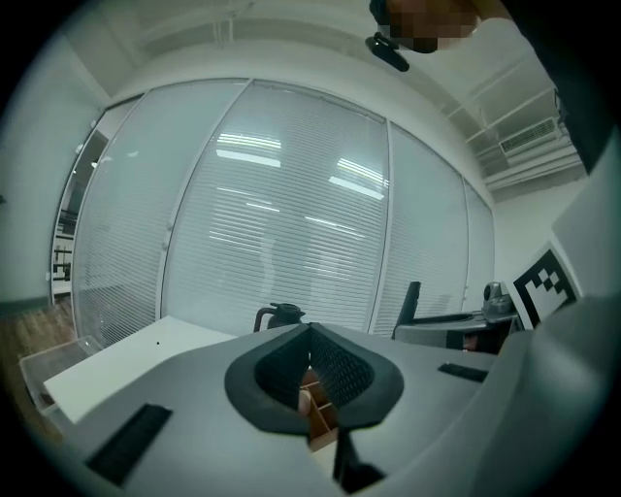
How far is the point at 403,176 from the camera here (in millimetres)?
862

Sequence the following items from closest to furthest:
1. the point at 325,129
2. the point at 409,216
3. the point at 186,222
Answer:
1. the point at 186,222
2. the point at 325,129
3. the point at 409,216

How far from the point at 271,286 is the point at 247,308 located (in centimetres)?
15.2

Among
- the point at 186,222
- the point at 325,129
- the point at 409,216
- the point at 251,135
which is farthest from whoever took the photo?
the point at 409,216

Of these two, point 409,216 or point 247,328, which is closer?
point 247,328

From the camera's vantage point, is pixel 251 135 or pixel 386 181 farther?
pixel 386 181

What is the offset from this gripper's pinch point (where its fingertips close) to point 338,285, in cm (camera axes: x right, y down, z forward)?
(13.1, 13.4, 61.4)

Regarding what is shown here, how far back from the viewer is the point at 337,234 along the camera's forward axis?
735mm

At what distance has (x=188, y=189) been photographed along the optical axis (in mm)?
588

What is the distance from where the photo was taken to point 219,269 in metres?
0.61

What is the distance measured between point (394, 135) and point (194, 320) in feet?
5.85

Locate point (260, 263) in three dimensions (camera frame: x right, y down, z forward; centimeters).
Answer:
(-23.1, 6.7, 65.2)

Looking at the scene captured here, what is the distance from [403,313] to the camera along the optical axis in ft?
0.50

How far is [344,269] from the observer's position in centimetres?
73.5

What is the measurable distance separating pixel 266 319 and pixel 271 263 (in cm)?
27.2

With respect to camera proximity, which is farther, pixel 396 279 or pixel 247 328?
pixel 396 279

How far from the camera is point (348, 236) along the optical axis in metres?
0.75

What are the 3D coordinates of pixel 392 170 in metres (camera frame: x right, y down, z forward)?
(0.540, -0.522, 0.827)

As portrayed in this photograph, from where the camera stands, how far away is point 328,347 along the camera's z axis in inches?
3.04

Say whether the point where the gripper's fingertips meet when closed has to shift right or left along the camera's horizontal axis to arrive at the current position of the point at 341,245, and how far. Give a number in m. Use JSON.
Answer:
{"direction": "right", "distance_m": 0.147}

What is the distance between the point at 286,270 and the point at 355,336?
24.12 inches

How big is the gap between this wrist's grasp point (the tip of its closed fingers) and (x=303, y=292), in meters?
0.60

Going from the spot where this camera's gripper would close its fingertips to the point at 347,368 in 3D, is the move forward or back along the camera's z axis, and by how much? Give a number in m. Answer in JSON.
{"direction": "back", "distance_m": 0.049}

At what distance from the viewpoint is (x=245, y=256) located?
63.9 cm

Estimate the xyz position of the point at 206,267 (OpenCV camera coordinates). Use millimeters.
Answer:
(-487, 85, 596)

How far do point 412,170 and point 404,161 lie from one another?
0.10m

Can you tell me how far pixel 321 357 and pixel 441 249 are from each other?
4.189ft
